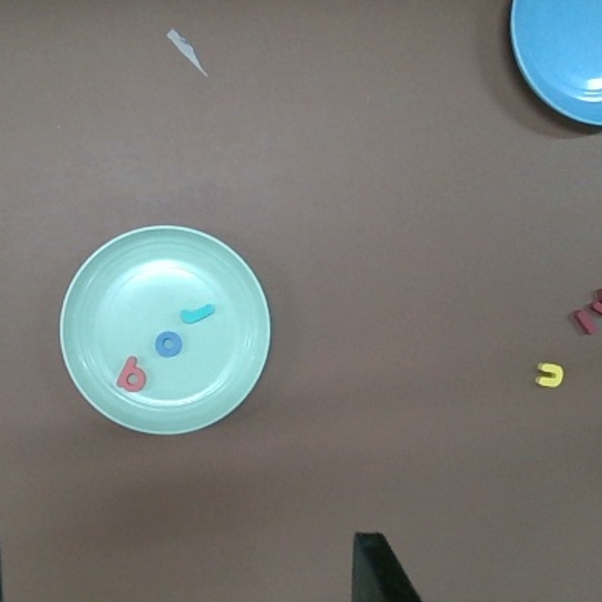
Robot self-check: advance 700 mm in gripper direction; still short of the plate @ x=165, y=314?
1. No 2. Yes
1.
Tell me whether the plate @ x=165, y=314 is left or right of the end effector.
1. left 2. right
1.
